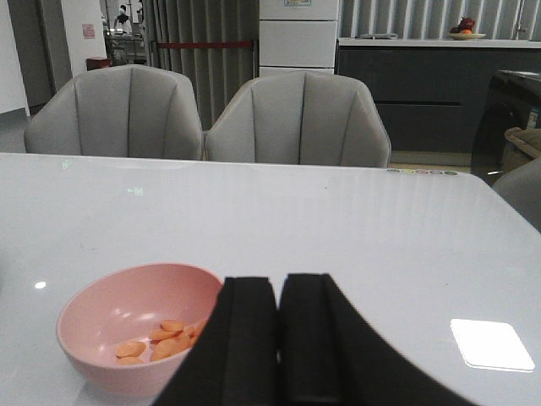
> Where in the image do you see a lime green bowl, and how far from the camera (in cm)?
I'd need a view that shows the lime green bowl, and this one doesn't.
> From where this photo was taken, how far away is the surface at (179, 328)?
approximately 38.0cm
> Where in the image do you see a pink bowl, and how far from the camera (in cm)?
(101, 338), 36.4cm
